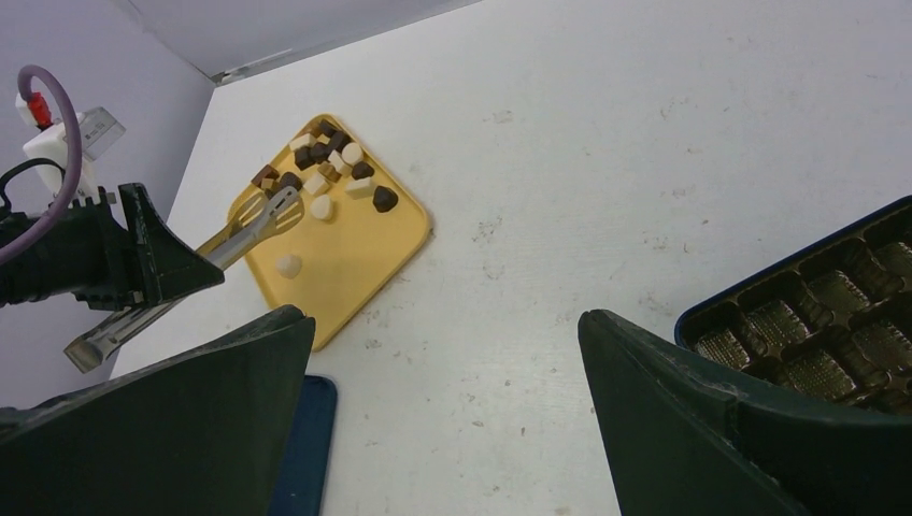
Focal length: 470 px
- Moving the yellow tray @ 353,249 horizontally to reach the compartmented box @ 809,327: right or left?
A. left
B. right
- B.
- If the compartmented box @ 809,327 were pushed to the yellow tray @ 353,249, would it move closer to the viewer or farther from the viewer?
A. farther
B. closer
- A.
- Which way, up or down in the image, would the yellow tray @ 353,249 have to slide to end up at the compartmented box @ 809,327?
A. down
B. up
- A.
